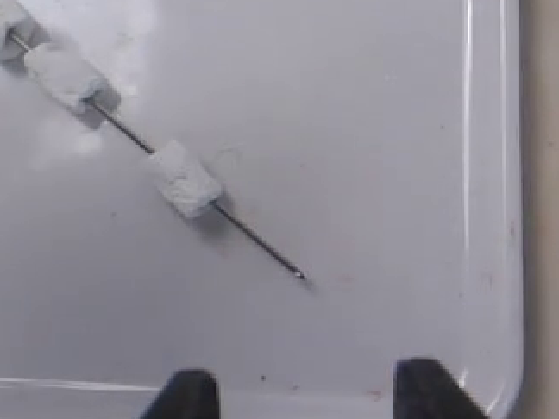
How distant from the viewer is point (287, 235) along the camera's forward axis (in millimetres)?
303

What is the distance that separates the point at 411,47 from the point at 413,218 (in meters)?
0.064

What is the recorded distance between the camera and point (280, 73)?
0.314 metres

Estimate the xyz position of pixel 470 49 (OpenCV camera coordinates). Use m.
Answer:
(0.070, -0.059, 0.308)

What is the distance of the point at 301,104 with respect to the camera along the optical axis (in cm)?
31.1

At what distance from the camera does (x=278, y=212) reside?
0.304 m

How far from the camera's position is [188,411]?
4.02 inches

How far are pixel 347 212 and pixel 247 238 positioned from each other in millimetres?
37

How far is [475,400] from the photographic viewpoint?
11.10 inches

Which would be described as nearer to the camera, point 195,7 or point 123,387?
point 123,387

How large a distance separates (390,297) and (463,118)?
0.229ft

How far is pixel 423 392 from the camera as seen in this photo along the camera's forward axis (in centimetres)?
10.5

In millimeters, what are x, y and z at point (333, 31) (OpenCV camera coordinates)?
(20, -66, 315)

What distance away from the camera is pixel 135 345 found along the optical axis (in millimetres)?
301

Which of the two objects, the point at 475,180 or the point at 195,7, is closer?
the point at 475,180

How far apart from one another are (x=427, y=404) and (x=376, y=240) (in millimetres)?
199

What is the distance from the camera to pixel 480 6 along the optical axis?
0.310 metres

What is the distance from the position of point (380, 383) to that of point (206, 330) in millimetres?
63

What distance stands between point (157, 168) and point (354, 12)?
0.093 meters

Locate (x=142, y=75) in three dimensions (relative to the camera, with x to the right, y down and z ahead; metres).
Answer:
(-0.051, -0.051, 0.320)

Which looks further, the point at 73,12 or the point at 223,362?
the point at 73,12
